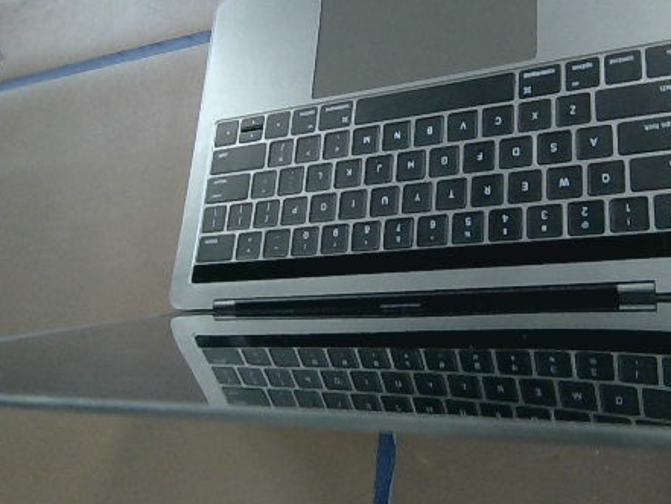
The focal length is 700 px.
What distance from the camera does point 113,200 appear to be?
19.38 inches

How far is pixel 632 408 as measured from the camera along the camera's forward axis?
0.491ft

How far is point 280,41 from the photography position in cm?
44.3

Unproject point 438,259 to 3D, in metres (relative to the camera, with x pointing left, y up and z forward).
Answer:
(-0.051, -0.004, 0.345)

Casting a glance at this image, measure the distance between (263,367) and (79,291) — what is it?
0.30 metres

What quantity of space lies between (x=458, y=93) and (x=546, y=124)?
54 mm

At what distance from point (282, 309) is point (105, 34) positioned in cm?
29.9

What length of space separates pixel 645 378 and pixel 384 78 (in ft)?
0.88

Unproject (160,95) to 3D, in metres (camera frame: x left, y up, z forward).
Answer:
(0.122, 0.110, 0.499)

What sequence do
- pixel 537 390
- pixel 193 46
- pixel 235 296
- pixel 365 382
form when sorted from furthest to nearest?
pixel 193 46 > pixel 235 296 > pixel 365 382 > pixel 537 390

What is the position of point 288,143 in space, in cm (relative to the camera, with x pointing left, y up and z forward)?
(2.8, 6.4, 41.6)

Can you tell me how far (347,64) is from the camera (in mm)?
410

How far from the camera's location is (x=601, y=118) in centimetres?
32.2

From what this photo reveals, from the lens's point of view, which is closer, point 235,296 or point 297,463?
point 297,463

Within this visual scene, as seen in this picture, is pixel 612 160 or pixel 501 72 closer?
pixel 612 160

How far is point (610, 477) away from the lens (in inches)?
11.31

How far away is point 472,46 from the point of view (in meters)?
0.37

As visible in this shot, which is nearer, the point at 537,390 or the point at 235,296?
the point at 537,390

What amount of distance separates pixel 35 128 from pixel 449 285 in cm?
38.0

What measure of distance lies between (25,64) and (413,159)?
0.39 metres

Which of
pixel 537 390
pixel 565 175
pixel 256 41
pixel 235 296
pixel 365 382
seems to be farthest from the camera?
pixel 256 41

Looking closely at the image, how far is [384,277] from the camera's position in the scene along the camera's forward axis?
0.36 m

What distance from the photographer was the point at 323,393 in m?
0.19
